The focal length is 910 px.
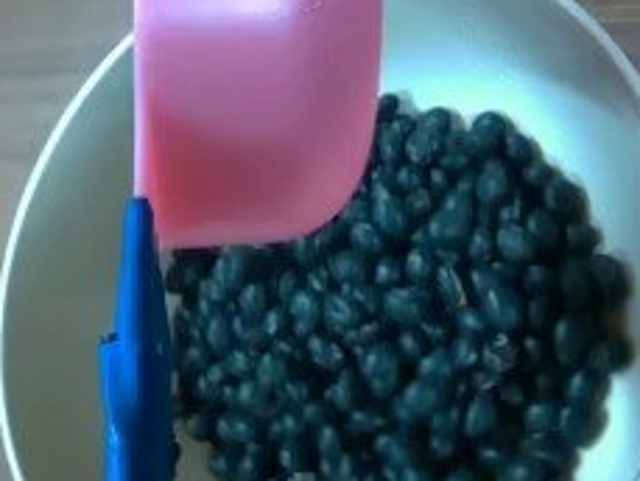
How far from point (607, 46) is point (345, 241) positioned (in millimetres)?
85

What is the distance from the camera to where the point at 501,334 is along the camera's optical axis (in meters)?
0.22

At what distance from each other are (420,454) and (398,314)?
0.03 metres

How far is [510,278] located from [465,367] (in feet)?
0.08

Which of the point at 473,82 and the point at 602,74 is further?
the point at 473,82

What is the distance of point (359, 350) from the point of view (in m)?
0.23

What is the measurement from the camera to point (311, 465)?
23.6cm

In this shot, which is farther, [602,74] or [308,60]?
[602,74]

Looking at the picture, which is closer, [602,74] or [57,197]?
[602,74]

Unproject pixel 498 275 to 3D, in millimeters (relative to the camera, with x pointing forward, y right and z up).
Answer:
(226, 41, -8)

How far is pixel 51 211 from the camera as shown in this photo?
24.6 cm

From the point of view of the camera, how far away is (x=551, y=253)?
22.9 centimetres

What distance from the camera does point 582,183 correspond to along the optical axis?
23.3 centimetres

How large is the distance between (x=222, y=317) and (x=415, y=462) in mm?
64

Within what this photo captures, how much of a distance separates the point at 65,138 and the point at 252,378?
8.4cm

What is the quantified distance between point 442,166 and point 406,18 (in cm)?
3.9

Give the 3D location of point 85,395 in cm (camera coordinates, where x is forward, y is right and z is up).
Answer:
(24.7, -6.6, -4.4)

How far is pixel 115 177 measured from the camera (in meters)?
0.26

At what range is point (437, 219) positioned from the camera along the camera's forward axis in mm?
232

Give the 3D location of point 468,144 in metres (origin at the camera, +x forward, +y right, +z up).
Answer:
(0.241, 0.036, 0.025)

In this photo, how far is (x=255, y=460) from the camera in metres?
0.24

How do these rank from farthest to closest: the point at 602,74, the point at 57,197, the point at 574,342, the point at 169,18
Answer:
1. the point at 57,197
2. the point at 574,342
3. the point at 602,74
4. the point at 169,18

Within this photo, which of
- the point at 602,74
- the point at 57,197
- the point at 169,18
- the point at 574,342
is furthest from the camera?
the point at 57,197
